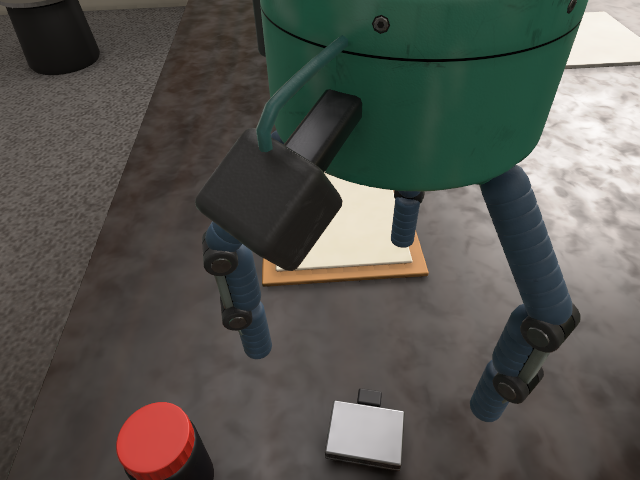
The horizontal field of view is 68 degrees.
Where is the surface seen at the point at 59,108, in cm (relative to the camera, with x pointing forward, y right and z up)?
(231.6, -126.1, 63.7)

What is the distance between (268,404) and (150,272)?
0.698ft

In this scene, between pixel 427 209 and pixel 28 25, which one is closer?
pixel 427 209

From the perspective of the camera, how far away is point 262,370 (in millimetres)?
442

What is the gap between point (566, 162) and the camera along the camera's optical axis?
659mm

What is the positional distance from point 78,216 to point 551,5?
188.1 centimetres

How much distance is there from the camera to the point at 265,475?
0.377 metres

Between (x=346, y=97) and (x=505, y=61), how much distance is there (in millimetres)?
41

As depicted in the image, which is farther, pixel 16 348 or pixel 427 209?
pixel 16 348

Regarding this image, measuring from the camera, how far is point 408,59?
119 mm

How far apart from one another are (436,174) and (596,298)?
436 mm

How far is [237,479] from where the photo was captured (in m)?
0.375

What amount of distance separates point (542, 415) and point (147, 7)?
142.46 inches

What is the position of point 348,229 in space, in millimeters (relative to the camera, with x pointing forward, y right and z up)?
(559, 33, 12)

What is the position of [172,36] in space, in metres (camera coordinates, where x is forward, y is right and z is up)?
(2.912, -0.898, 1.239)

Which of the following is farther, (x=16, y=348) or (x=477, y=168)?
(x=16, y=348)

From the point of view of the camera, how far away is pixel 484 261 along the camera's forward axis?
1.745 feet

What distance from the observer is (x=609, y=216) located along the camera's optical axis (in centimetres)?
57.9

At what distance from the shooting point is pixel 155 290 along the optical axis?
1.686 ft

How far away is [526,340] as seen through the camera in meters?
0.182

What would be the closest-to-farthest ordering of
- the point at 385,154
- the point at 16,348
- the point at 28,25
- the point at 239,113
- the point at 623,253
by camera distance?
the point at 385,154 → the point at 623,253 → the point at 239,113 → the point at 16,348 → the point at 28,25

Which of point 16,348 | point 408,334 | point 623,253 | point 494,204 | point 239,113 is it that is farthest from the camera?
point 16,348

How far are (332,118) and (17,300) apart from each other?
5.426 feet
